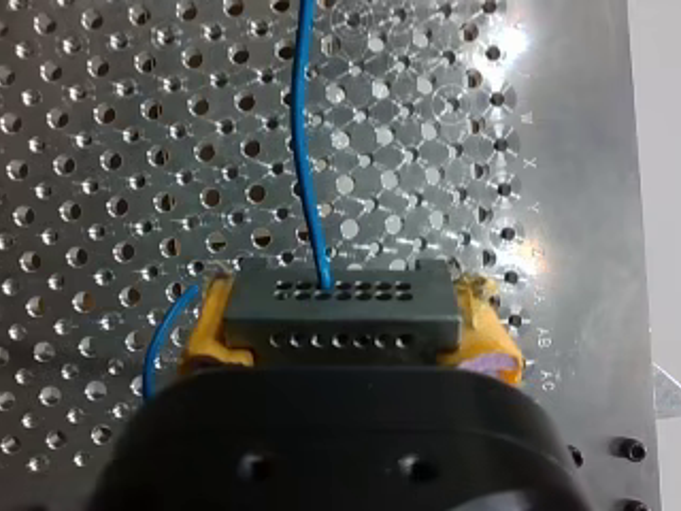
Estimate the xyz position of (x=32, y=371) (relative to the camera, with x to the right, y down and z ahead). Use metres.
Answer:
(-0.136, 0.051, 0.283)

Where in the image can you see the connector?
(335, 292)

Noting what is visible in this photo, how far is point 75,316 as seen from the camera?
0.282 metres

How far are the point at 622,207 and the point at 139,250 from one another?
0.715 feet

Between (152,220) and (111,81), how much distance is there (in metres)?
0.062

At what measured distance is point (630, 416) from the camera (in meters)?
0.297

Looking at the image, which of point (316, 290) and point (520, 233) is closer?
point (316, 290)

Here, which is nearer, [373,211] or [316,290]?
[316,290]

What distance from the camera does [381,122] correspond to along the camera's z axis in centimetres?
28.4

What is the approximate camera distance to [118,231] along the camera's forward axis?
0.921ft

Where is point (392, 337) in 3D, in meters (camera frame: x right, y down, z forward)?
(0.009, 0.015, 0.115)

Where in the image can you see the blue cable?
(305,150)

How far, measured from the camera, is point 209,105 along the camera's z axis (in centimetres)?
27.9

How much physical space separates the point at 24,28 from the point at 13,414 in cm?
16.7

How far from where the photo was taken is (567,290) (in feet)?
0.958

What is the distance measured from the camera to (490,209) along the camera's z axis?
288mm

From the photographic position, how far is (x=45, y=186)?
0.916 ft

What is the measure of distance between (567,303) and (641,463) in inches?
3.29
